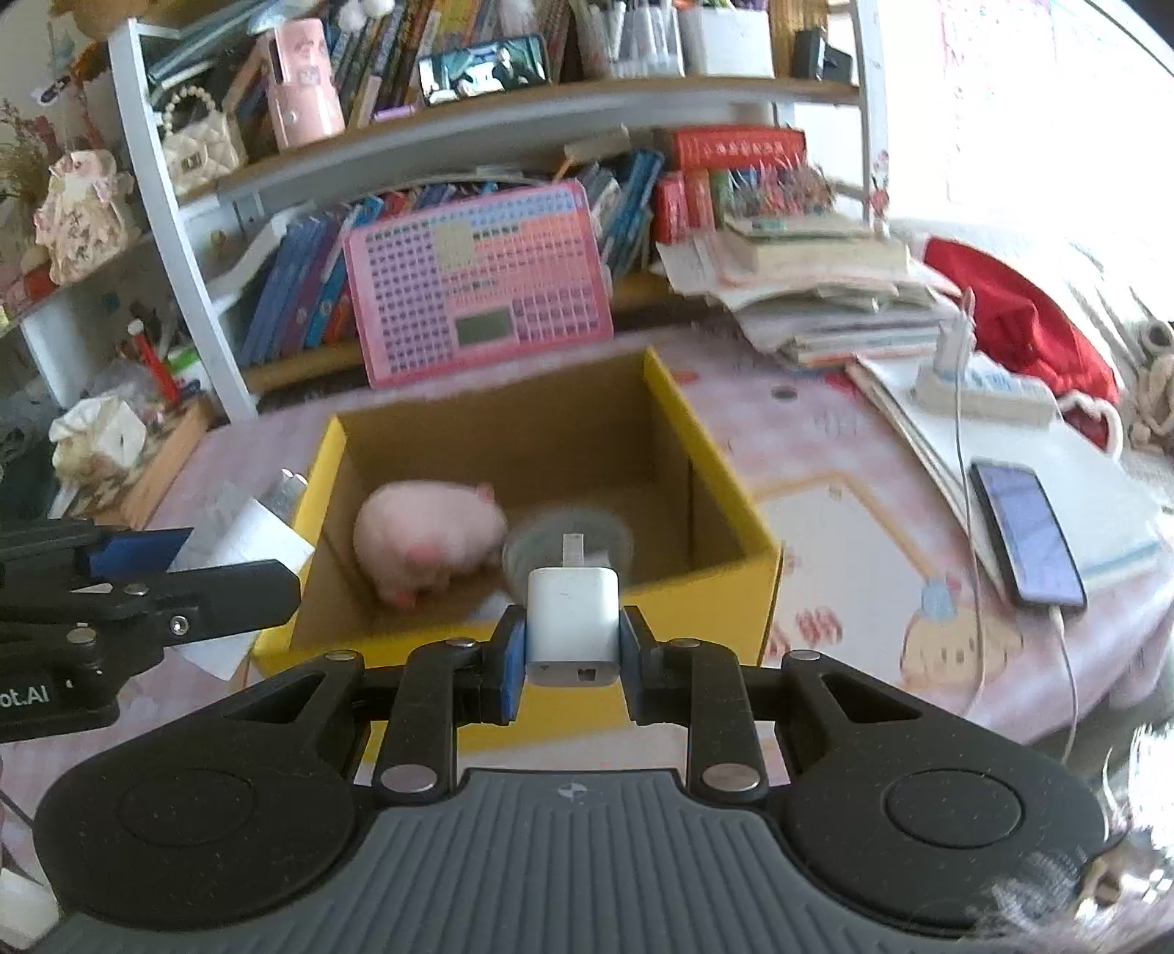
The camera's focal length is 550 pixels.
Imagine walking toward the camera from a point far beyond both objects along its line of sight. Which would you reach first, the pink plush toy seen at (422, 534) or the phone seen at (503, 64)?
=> The phone.
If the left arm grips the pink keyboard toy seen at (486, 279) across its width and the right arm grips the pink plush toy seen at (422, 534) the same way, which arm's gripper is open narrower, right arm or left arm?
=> Right arm.
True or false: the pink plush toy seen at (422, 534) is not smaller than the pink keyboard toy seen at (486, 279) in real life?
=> False.
